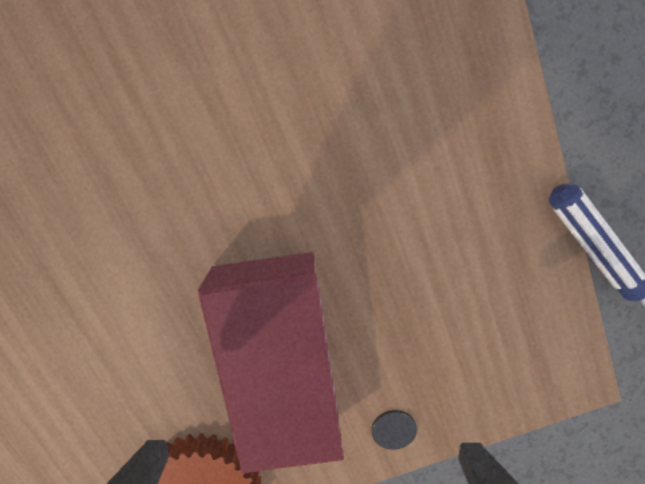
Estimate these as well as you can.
> Is point (x=107, y=429) nearer than 120 millimeters to the camera or not?
no
> Which one is closer up, the screwdriver at (x=617, y=265) or point (x=361, y=401)?
the screwdriver at (x=617, y=265)
> What depth would a depth sensor at the camera report for point (x=586, y=431)? No need to be exact.
about 190 millimeters
> How far away does the coin at (x=394, y=429) sit from the point where this was shot? No need to be exact.
about 182 millimeters
> Guess how far the block at (x=273, y=361) is from the lens. No need to be exact.
about 142 millimeters
> How far away from the viewer does the gear at (x=208, y=477) sit? No need to be exact.
about 174 millimeters
> Let me know the depth of point (x=361, y=205). No need to be exact.
about 151 millimeters
> Give me the depth of point (x=396, y=273). No need to be exact.
about 161 millimeters
